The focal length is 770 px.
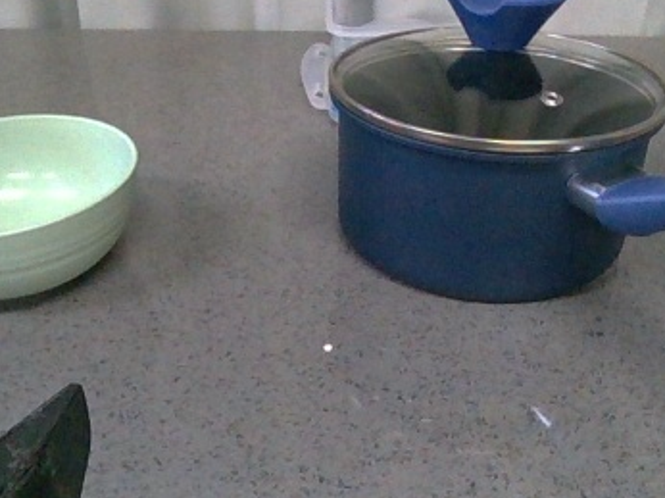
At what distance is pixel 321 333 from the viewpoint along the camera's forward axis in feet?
1.197

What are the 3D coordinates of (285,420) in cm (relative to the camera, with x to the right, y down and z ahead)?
(-1.9, 7.0, 31.6)

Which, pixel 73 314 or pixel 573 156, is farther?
pixel 73 314

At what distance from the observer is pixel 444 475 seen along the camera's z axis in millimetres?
291

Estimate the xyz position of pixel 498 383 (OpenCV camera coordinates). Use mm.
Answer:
(72, 59, 336)

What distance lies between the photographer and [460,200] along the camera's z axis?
0.351m

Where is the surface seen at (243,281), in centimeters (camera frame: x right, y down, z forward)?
(-4.7, 1.7, 40.0)

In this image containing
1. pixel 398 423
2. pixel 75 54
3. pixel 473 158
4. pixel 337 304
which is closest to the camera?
pixel 398 423

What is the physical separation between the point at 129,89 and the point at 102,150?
0.245 metres

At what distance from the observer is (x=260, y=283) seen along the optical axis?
0.399 m

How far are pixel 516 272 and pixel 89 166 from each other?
0.242m

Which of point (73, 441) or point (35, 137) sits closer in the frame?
point (73, 441)

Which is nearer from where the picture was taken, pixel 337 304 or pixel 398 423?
pixel 398 423

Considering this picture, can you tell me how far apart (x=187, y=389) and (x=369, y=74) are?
189 mm

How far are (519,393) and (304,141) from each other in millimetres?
282

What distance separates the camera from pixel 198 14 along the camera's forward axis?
0.793m

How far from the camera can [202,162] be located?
0.524m

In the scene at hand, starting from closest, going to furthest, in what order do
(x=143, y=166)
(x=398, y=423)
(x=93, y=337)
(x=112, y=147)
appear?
(x=398, y=423) → (x=93, y=337) → (x=112, y=147) → (x=143, y=166)

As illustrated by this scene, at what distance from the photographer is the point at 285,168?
516 millimetres

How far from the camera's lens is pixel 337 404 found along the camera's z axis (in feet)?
1.063

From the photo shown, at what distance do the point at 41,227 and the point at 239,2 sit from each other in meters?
0.505

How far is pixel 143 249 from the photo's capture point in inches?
16.79

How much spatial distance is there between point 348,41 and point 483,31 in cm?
18.2
